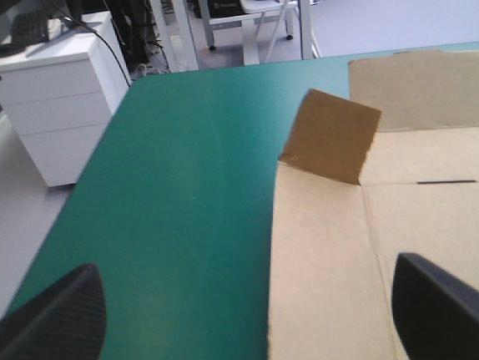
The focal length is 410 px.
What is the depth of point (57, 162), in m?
1.79
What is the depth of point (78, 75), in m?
1.54
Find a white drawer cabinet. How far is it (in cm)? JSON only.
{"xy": [53, 101], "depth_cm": 160.2}
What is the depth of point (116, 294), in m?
0.40
